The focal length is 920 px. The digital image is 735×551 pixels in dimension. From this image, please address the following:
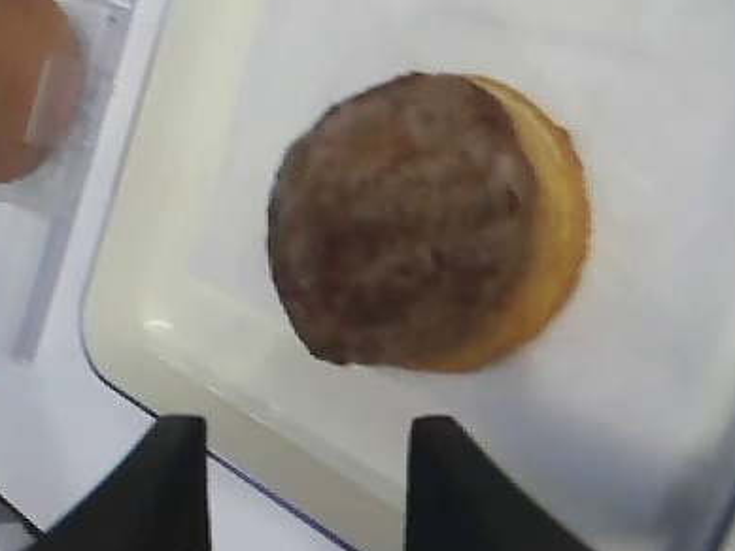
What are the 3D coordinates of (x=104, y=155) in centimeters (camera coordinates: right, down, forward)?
(-11.1, -5.1, 38.5)

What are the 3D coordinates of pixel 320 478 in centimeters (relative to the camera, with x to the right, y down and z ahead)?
(-1.7, 7.1, 32.2)

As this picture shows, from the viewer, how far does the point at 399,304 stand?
0.267 metres

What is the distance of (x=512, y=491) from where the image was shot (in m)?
0.097

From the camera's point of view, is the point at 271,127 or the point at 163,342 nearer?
the point at 271,127

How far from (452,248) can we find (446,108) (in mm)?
39

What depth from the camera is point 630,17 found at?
0.272 metres

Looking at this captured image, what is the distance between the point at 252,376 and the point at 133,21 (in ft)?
0.510

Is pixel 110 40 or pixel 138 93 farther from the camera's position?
pixel 110 40

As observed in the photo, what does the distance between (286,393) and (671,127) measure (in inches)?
6.38

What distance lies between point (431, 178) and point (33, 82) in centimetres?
20.6

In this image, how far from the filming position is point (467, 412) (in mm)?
298

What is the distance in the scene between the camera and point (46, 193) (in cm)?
41.1

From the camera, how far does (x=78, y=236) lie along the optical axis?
40.4 centimetres

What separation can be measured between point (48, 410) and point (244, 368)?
0.123 metres

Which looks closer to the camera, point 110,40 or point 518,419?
point 518,419

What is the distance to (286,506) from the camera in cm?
31.3

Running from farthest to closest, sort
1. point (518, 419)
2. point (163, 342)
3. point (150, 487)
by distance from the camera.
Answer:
point (163, 342) → point (518, 419) → point (150, 487)

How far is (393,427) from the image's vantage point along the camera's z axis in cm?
31.3

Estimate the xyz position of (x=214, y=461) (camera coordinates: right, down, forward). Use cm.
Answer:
(-6.0, 7.2, 35.6)

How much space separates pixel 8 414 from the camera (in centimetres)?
43.5

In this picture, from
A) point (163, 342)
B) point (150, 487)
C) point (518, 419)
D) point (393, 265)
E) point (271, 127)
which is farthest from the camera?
point (163, 342)

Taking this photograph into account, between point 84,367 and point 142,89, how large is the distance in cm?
13.1
